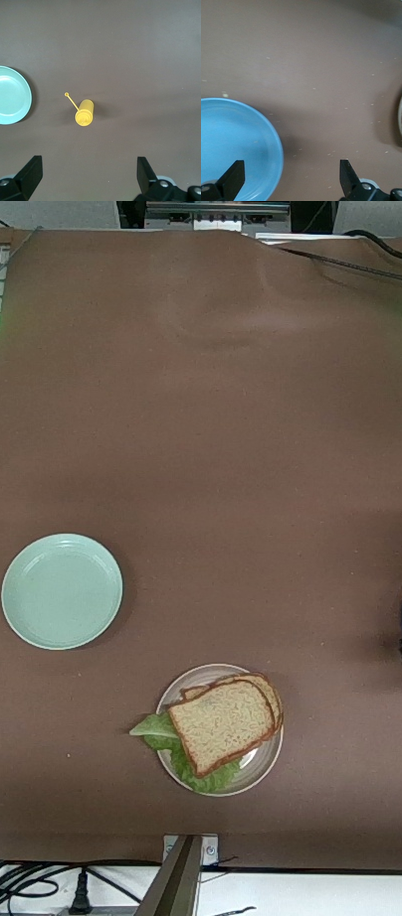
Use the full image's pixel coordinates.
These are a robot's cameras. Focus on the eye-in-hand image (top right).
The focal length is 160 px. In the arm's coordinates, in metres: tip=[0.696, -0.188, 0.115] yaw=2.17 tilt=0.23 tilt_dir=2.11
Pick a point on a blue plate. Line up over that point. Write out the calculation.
Blue plate: pixel (214, 138)
Going straight down, the gripper lands at: (280, 130)
Offset right in the picture ≈ -0.107 m
Offset up in the picture ≈ -0.004 m
Picture right, in the arm's axes = (cos(yaw), sin(yaw)) = (cos(2.17), sin(2.17)) = (-0.564, 0.826)
Picture up, in the arm's axes = (-sin(yaw), cos(yaw)) = (-0.826, -0.564)
Move = offset right × picture right + offset up × picture up = -0.107 × (-0.564, 0.826) + (-0.004) × (-0.826, -0.564) = (0.064, -0.086) m
Target = tip + move = (0.696, -0.188) + (0.064, -0.086) = (0.760, -0.274) m
Length of the move = √(0.064² + (-0.086)²) = 0.107 m
Lined up to begin with (within 0.02 m)? 0.107 ≥ 0.02, so no
